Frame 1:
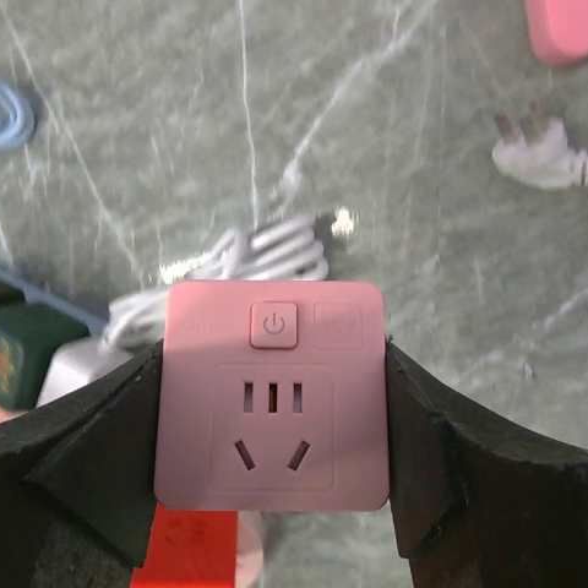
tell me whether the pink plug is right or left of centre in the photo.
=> right
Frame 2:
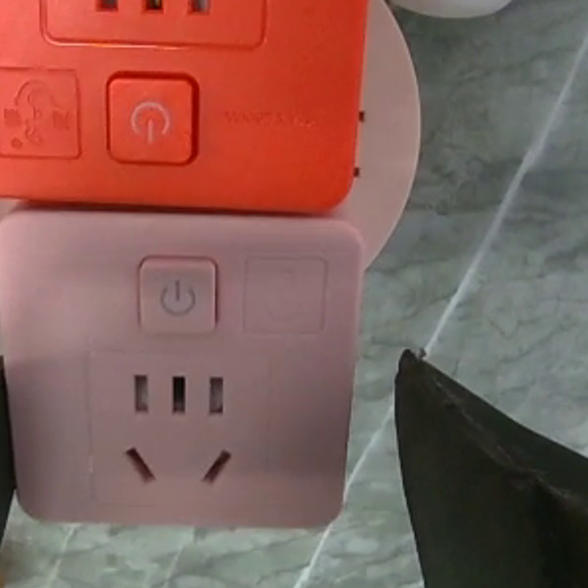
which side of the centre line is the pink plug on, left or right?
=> left
